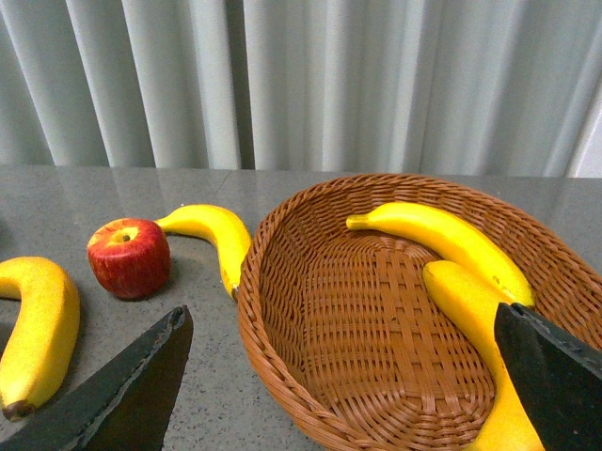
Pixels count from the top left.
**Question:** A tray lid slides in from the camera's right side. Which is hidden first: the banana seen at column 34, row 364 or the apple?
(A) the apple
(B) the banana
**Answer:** A

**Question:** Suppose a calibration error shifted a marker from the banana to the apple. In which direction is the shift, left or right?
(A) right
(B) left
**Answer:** A

